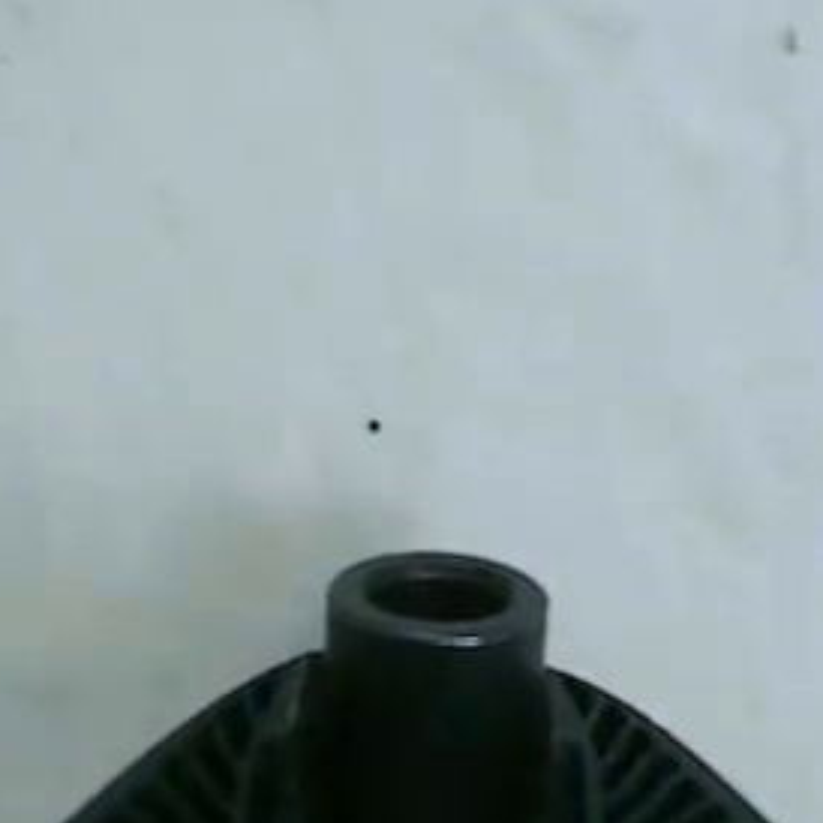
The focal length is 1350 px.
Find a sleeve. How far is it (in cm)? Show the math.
Location: (428, 806)
Edge pixels: (305, 791), (555, 760)
Size in pixels = sqrt((555 - 305)**2 + (791 - 760)**2) = 252 px
Real size ~ 2.3 cm
Distance from the camera = focal length * real size / size in pixels = 1350 * 2.3 / 252 = 12.3 cm
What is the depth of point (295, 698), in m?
0.121
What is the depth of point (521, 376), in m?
0.132
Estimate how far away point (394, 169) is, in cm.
12.9
